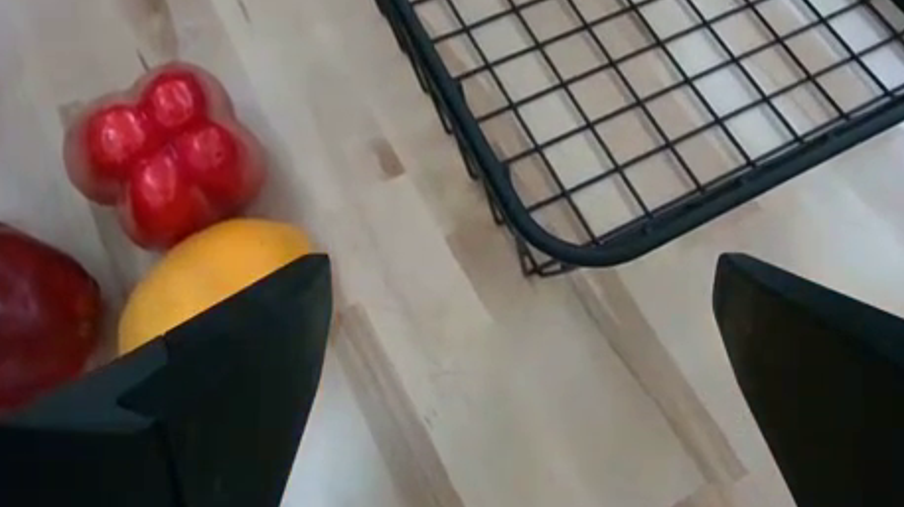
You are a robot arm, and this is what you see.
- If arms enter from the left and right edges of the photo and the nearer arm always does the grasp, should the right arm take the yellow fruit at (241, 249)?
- no
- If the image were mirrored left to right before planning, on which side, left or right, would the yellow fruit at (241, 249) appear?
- right
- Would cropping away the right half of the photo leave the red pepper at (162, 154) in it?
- yes
